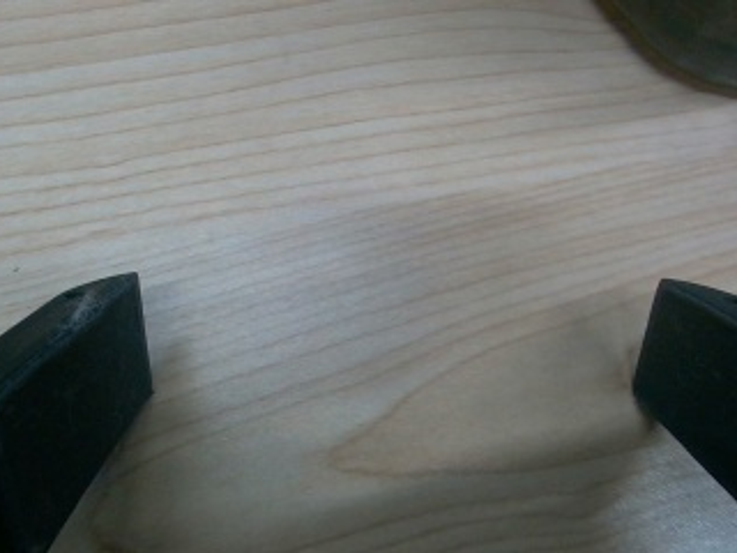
### how far is point column 576, row 107 from point column 72, row 335 in real life
(in millimetres) Return JSON.
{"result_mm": 124}

### distance from camera to point column 576, row 107? (in millimetres) Return JSON.
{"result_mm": 129}

### point column 477, row 284 or point column 526, row 47 nearer to camera
Return JSON.
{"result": "point column 477, row 284"}

### For this image, determine the depth of point column 206, row 54. (in millimetres) Return JSON.
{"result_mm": 132}

### What is the Euclidean distance between point column 477, row 284 and point column 494, row 298? (in millimetres) Return JSON.
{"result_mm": 4}

### Work out how far point column 682, row 491 is from the camera's viewpoint. (in millimetres) Return JSON.
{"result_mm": 91}

### Estimate the distance from the camera to point column 72, row 335. (in millimetres) Return JSON.
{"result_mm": 65}

### What depth does the camera see point column 494, row 298 at? (in millimetres) Return JSON.
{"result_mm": 106}

